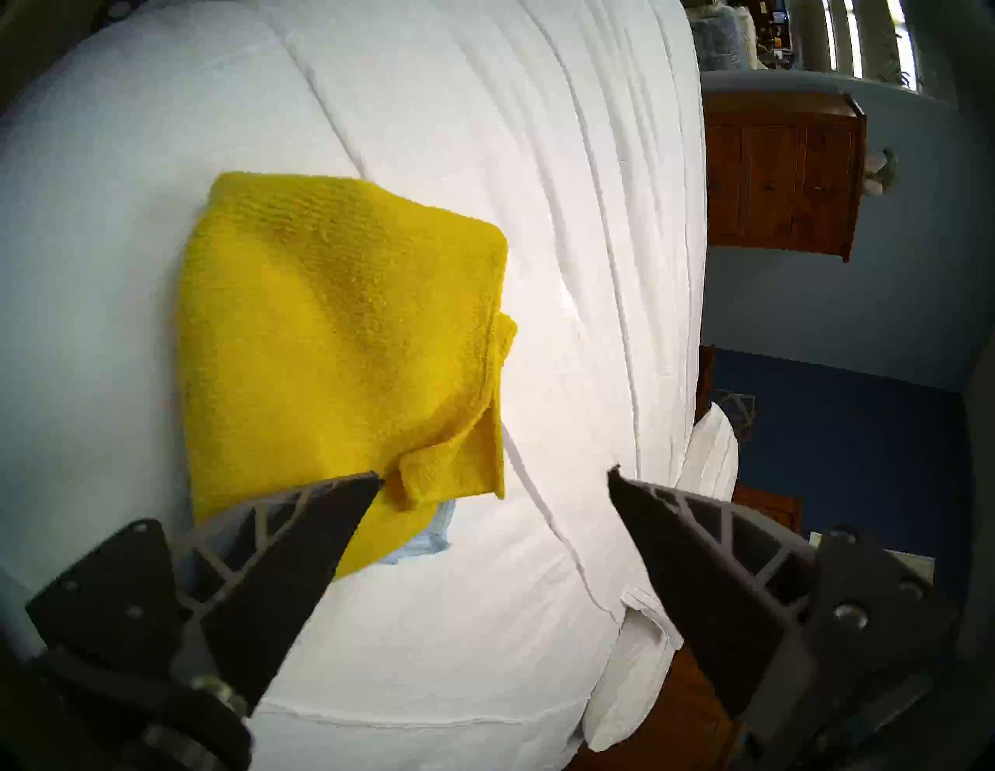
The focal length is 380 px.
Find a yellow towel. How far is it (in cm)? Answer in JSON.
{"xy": [347, 335], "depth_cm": 12.6}
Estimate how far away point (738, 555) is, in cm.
7.1
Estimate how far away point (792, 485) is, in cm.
173.7
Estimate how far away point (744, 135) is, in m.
1.280
